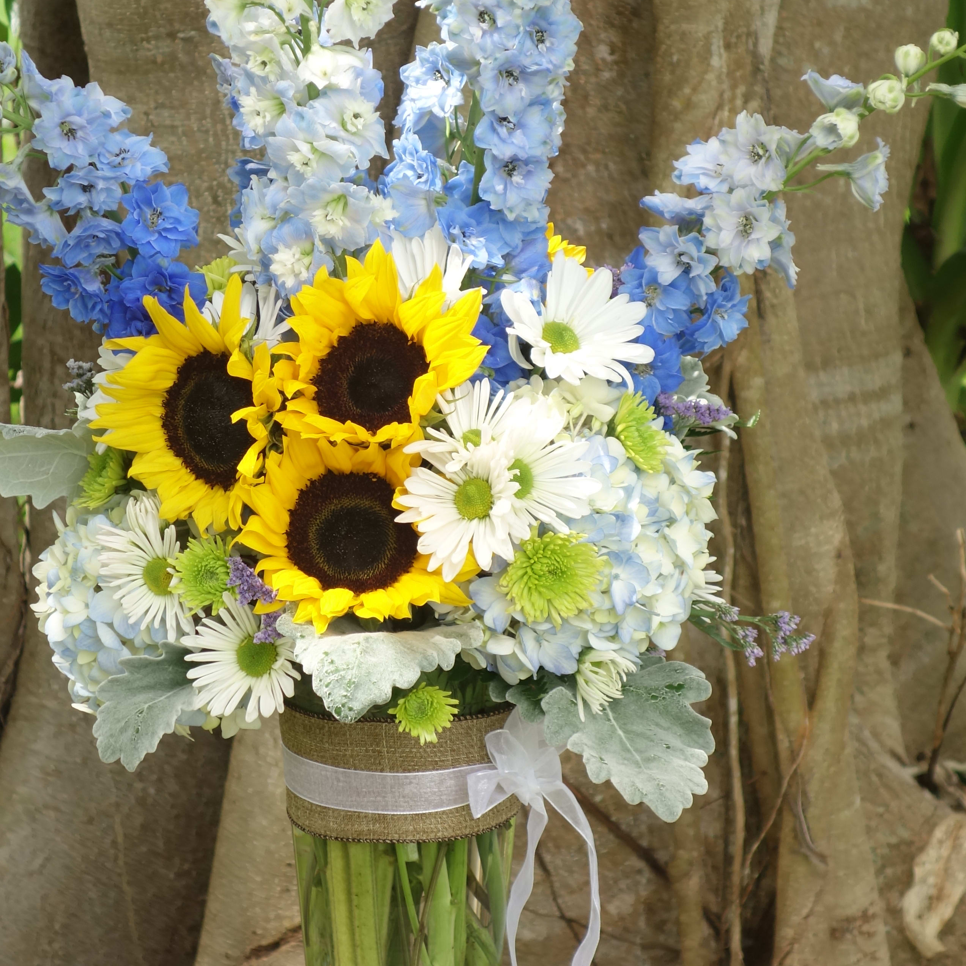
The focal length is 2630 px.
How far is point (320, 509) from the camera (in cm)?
138.4
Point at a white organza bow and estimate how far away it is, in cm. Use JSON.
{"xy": [535, 791], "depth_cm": 145.3}
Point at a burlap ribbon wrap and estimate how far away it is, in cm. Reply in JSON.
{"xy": [386, 778], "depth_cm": 144.8}
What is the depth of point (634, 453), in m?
1.408
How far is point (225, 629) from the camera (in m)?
1.432
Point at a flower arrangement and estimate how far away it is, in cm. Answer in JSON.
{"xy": [385, 328], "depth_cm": 137.5}
